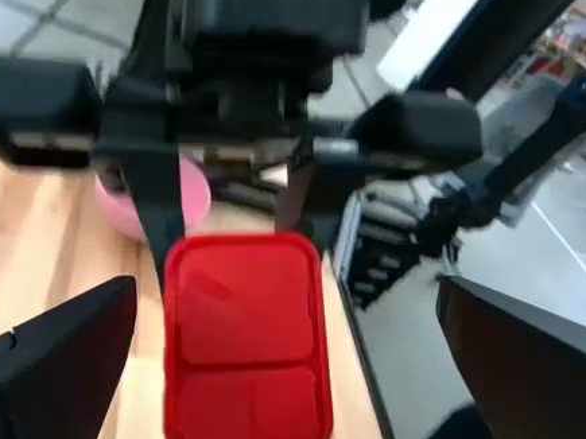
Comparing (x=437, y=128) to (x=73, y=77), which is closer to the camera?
(x=73, y=77)

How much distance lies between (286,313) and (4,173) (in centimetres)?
53.6

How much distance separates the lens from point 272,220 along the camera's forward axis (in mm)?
730

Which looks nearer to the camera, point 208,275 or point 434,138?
point 208,275

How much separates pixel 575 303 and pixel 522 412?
3726 mm

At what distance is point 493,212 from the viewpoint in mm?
793

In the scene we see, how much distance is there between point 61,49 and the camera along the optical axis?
7.317ft

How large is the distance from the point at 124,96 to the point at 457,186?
77.2cm

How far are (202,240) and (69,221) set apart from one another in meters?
0.46

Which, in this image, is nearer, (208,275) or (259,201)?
(208,275)

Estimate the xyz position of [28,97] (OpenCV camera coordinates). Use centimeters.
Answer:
(-8.3, -3.8, 12.8)

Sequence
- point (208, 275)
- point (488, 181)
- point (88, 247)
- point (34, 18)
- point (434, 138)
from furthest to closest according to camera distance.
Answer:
point (34, 18) → point (488, 181) → point (88, 247) → point (434, 138) → point (208, 275)

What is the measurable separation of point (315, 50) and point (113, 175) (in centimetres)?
8.1

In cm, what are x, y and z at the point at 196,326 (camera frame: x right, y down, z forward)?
(-2.8, 3.0, 12.2)

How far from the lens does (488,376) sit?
0.09 metres

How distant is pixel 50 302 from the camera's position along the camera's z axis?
43.5 centimetres

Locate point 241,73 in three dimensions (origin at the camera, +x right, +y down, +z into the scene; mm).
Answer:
(-18, -50, 148)

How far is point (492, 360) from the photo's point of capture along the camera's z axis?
0.297ft

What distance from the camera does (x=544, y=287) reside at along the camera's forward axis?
3154mm

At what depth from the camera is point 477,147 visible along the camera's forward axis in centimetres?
17.2

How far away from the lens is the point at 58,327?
0.235ft

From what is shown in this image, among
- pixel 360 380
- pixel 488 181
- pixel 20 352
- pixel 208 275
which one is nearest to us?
pixel 20 352

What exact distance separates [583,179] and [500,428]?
6671mm
